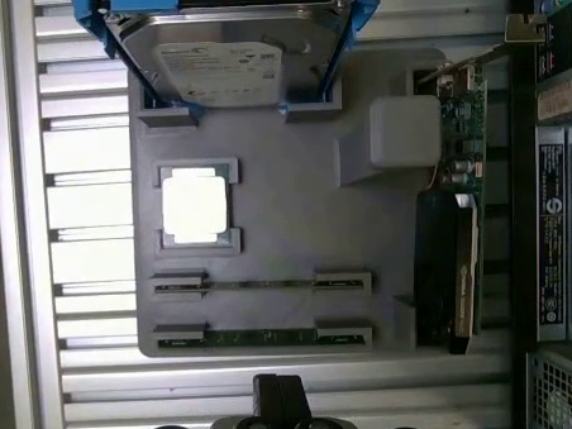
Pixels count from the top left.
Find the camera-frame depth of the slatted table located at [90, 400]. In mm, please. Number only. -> 348
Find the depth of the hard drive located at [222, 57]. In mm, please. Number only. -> 243
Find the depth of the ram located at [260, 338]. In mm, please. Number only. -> 338
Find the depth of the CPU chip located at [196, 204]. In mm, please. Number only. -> 330
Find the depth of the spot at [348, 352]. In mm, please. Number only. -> 333
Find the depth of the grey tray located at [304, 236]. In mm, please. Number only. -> 346
